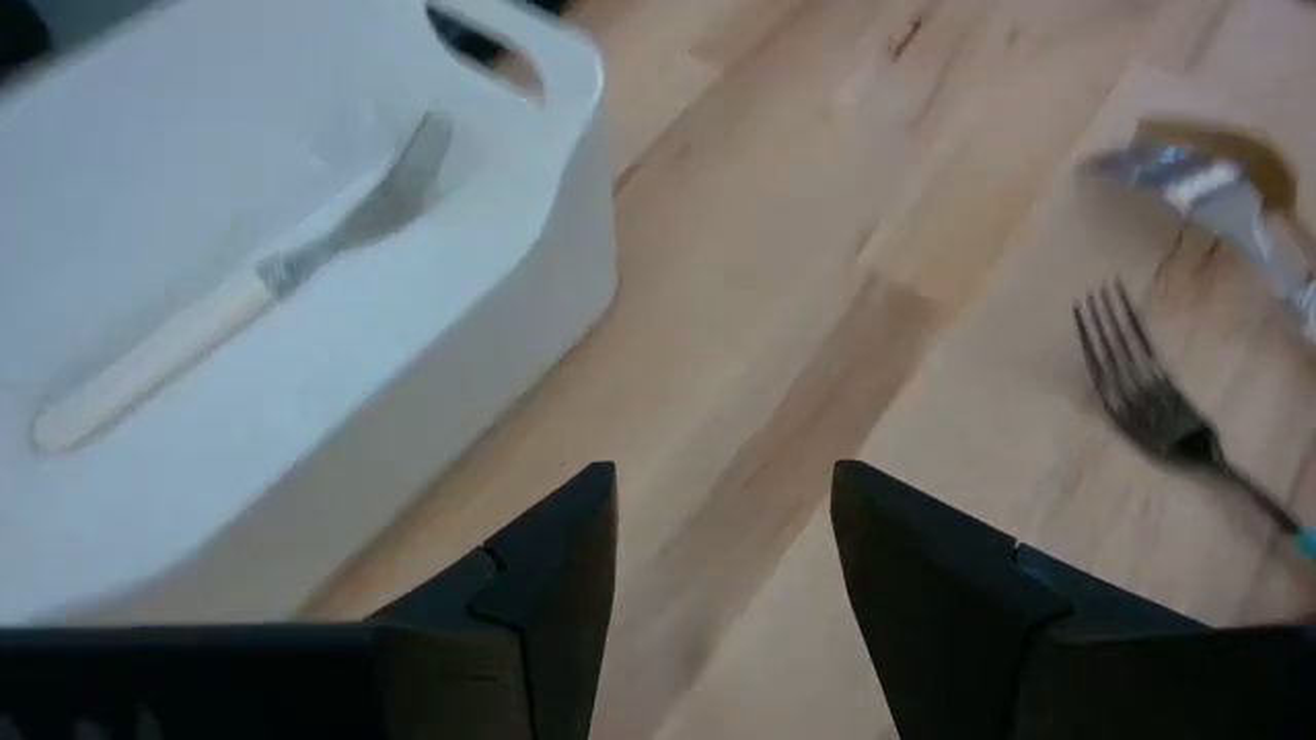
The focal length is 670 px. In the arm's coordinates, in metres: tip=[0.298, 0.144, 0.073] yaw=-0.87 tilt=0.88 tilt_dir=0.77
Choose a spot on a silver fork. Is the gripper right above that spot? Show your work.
Silver fork: at (1148, 408)
Going straight down, the gripper lands at: (728, 599)
Offset right in the picture ≈ 0.122 m
Offset up in the picture ≈ 0.050 m
Picture right, in the arm's axes = (cos(yaw), sin(yaw)) = (cos(-0.87), sin(-0.87)) = (0.645, -0.764)
Picture up, in the arm's axes = (-sin(yaw), cos(yaw)) = (0.764, 0.645)
Move = offset right × picture right + offset up × picture up = 0.122 × (0.645, -0.764) + 0.050 × (0.764, 0.645) = (0.117, -0.061) m
New position = tip + move = (0.298, 0.144) + (0.117, -0.061) = (0.415, 0.083) m
Length of the move = √(0.117² + (-0.061)²) = 0.132 m
Lined up (within 0.02 m)? 0.132 ≥ 0.02, so no
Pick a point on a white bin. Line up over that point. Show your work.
White bin: at (208, 132)
Going straight down, the gripper lands at: (728, 599)
Offset right in the picture ≈ -0.164 m
Offset up in the picture ≈ 0.139 m
Picture right, in the arm's axes = (cos(yaw), sin(yaw)) = (cos(-0.87), sin(-0.87)) = (0.645, -0.764)
Picture up, in the arm's axes = (-sin(yaw), cos(yaw)) = (0.764, 0.645)
Move = offset right × picture right + offset up × picture up = -0.164 × (0.645, -0.764) + 0.139 × (0.764, 0.645) = (0.000, 0.215) m
New position = tip + move = (0.298, 0.144) + (0.000, 0.215) = (0.298, 0.359) m
Length of the move = √(0.000² + 0.215²) = 0.215 m
Lined up already (within 0.02 m)? 0.215 ≥ 0.02, so no
